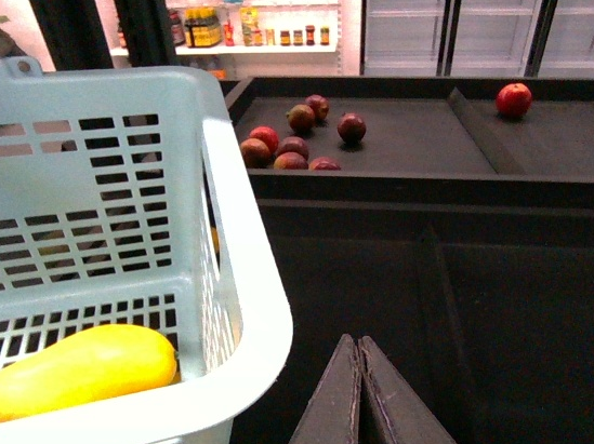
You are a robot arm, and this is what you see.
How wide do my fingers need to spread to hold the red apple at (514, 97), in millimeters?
99 mm
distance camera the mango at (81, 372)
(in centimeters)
28.0 cm
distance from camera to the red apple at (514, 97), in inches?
49.4 in
